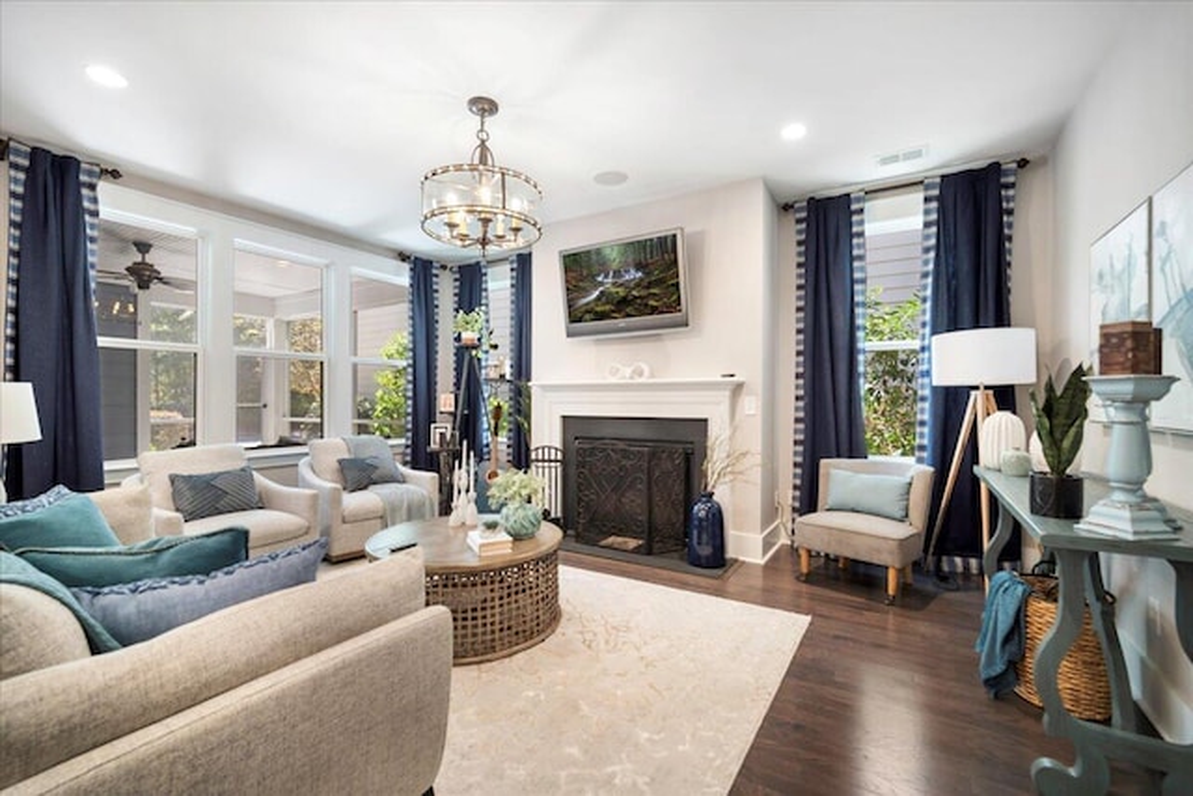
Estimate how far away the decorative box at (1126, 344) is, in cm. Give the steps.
Edges: (1097, 348), (1162, 348)
Actual size: about 18.3 cm
Apparent size = 1162 - 1097 = 65 px
Focal length: about 530 px
Distance = focal length * actual size / apparent size = 530 * 18.3 / 65 = 149.2 cm
